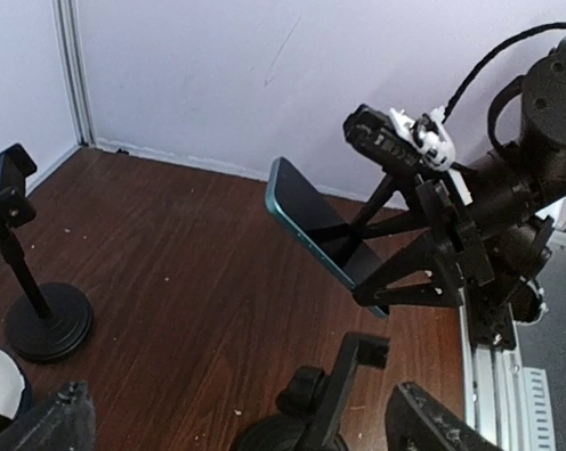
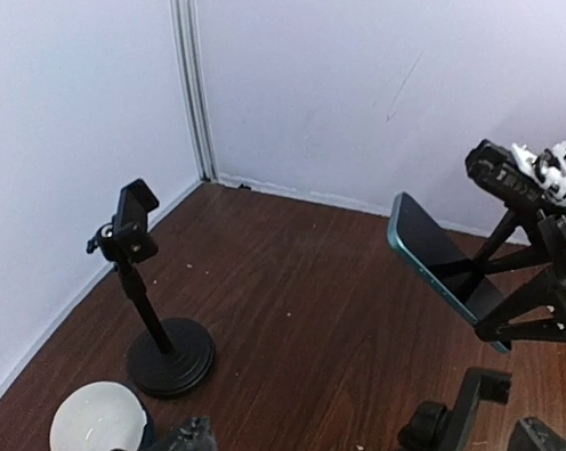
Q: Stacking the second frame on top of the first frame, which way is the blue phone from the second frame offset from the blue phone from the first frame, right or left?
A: Right
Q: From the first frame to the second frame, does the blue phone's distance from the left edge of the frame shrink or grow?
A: Grow
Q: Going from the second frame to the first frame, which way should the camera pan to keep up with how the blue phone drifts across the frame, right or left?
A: Left
